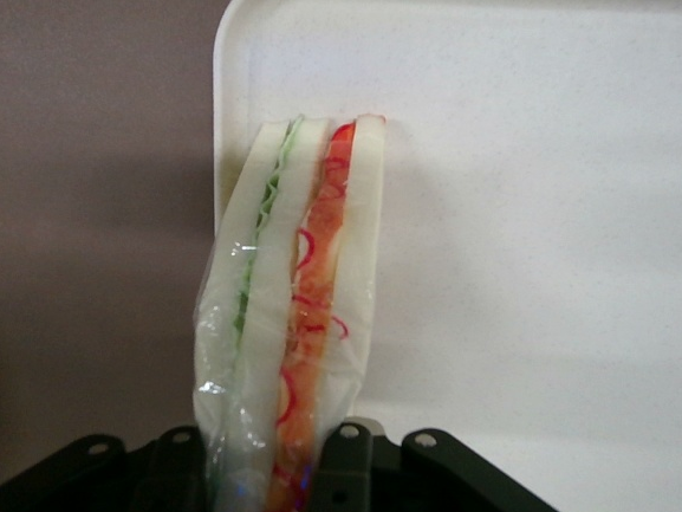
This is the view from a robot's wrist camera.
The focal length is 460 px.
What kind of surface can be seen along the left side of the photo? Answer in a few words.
A plain, dull brownish-grey surface
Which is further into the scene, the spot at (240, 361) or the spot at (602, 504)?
the spot at (602, 504)
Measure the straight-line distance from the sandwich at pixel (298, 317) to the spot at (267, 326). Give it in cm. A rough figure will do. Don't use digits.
one centimetre
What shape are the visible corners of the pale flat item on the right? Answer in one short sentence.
The visible corner at the top left is rounded.
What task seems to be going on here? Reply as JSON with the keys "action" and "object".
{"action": "picking up or placing with a gripper", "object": "wrapped sandwich"}
